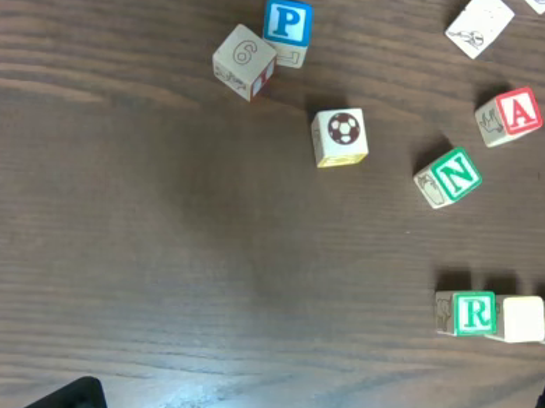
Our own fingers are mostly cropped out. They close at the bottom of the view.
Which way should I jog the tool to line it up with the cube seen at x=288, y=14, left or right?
left

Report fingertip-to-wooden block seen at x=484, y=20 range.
31.8 centimeters

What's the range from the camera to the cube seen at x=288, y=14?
29.5 centimeters

